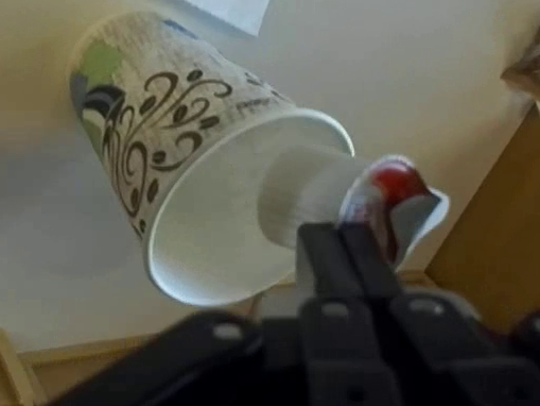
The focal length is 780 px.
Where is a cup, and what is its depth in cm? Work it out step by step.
Pixel: (191, 129)
Edge pixels: (137, 235), (240, 67)
Span in the image = sqrt((240 - 137)^2 + (235 - 67)^2) = 197 px
Physical span: about 7.4 cm
Distance = focal length * physical span / span in the image = 780 * 7.4 / 197 = 29.3 cm
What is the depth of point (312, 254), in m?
0.15
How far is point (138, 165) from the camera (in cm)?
28.1
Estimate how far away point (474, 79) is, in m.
0.51
